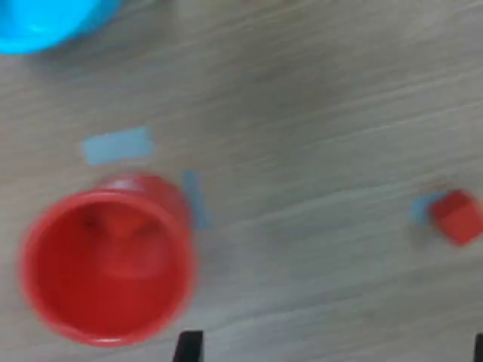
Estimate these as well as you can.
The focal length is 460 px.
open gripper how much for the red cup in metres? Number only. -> 0.094
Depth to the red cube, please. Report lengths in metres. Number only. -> 0.300
